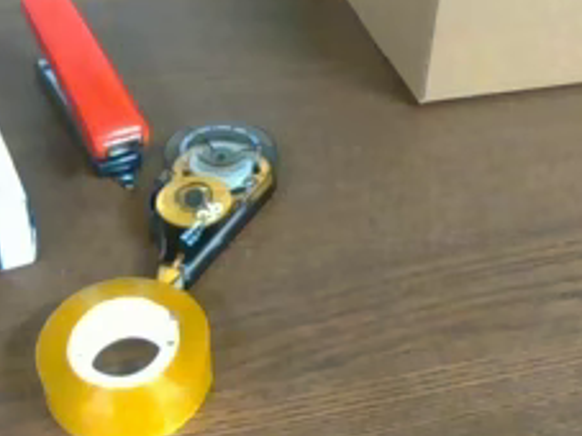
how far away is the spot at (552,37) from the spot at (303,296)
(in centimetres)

18.9

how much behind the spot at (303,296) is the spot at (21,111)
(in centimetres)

8.1

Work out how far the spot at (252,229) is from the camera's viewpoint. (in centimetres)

33.8

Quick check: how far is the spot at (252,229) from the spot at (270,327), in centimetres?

5.2

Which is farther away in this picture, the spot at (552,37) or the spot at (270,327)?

spot at (552,37)

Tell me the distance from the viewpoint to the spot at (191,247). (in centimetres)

31.2

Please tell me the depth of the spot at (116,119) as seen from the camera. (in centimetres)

33.9

